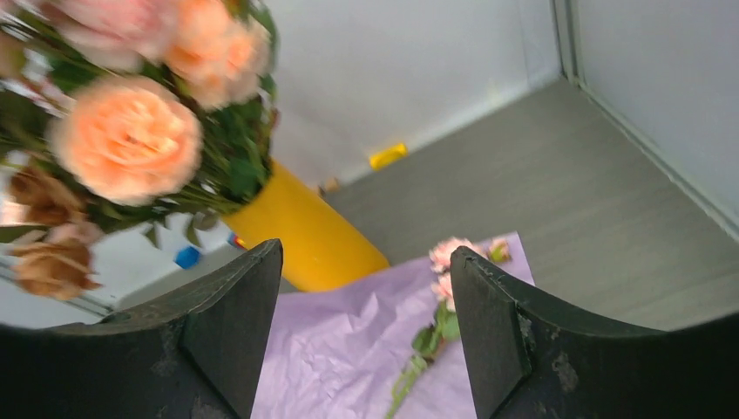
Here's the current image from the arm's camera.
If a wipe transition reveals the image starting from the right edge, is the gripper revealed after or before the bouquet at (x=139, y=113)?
before

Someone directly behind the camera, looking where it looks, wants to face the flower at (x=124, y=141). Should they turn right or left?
left

